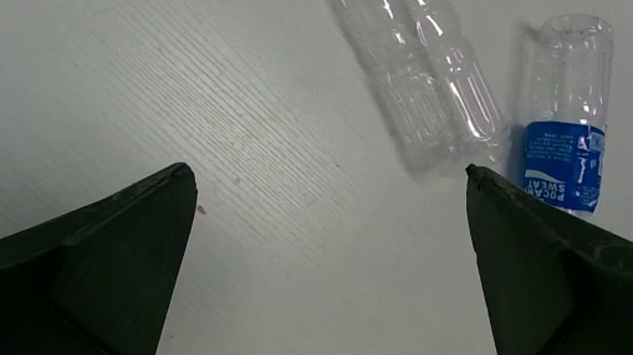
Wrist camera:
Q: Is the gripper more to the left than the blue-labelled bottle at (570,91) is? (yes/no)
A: Yes.
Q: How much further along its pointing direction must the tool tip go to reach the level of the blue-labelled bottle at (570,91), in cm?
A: 19.7
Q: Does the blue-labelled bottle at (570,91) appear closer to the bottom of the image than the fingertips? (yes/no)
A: No.
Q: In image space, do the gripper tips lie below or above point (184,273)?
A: Above.
